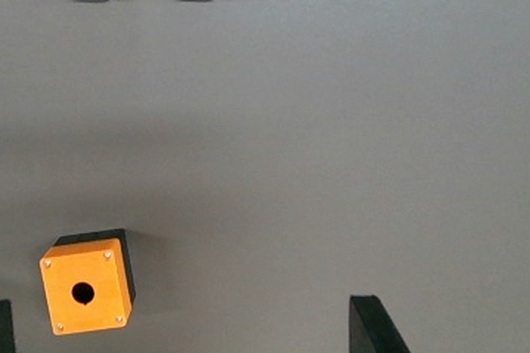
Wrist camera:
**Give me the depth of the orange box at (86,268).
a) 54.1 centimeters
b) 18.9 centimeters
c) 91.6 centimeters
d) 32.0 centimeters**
a

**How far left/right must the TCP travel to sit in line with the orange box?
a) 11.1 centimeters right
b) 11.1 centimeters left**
b

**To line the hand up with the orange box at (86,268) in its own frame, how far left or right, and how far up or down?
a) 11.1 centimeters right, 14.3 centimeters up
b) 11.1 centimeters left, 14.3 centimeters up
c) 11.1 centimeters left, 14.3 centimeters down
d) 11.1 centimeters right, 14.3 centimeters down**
c

